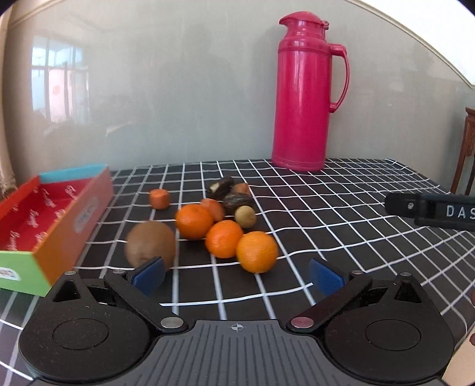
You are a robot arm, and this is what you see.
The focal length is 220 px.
Teleop here, how wide is the small orange stub at [159, 198] so I can set the jaws?
Options: 0.8 cm | 1.6 cm | 6.2 cm | 3.1 cm
3.1 cm
What depth would a depth sensor at the camera report for the checked tablecloth at [341, 207]?
Options: 33.3 cm | 50.8 cm | 21.9 cm | 14.3 cm
33.3 cm
I'm trying to tell which is farther from the camera, the brown kiwi at [150, 245] or the small orange stub at [159, 198].
Options: the brown kiwi | the small orange stub
the small orange stub
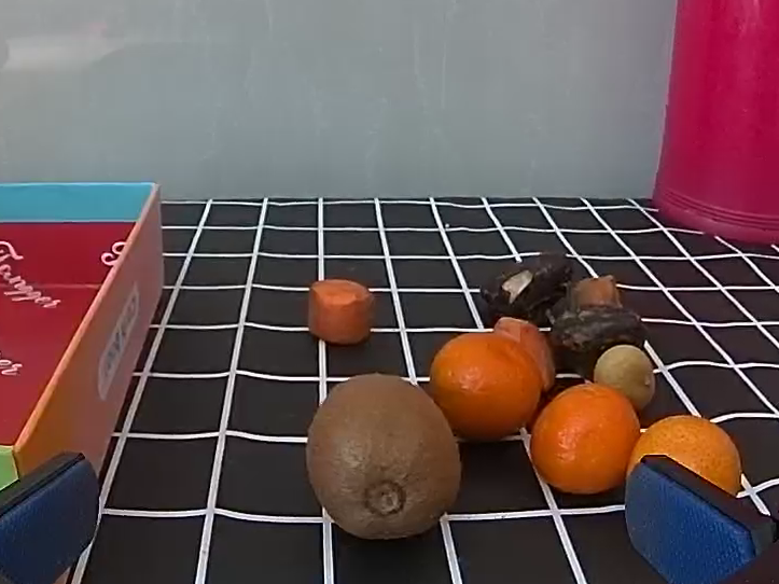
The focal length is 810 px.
Teleop here, how wide is the kiwi at [383, 456] so I can set the jaws?
Options: 2.3 cm | 1.1 cm | 0.5 cm | 4.7 cm
4.7 cm
What depth would a depth sensor at the camera report for the kiwi at [383, 456]?
Options: 7.0 cm | 10.4 cm | 22.9 cm | 15.4 cm
22.9 cm
